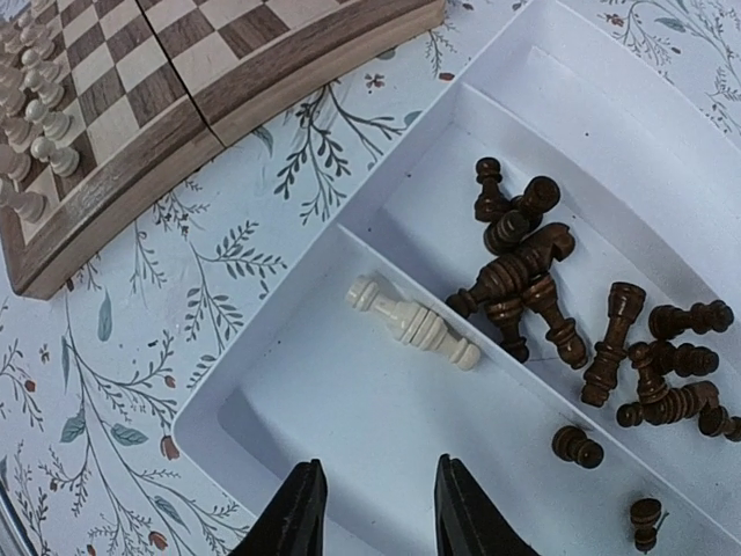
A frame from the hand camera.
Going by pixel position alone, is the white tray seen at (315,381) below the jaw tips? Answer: No.
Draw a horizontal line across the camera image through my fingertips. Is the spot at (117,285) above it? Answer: Yes.
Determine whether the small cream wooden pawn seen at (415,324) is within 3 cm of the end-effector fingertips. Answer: no
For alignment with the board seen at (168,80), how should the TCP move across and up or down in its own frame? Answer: That's 10.4 cm to the left and 10.6 cm up.
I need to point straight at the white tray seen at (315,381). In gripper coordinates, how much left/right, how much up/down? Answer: The alignment correction needed for the white tray seen at (315,381) in the end effector's frame is 2.5 cm to the left and 2.2 cm down.
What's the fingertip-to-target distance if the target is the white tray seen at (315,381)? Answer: 7.3 cm from the fingertips.
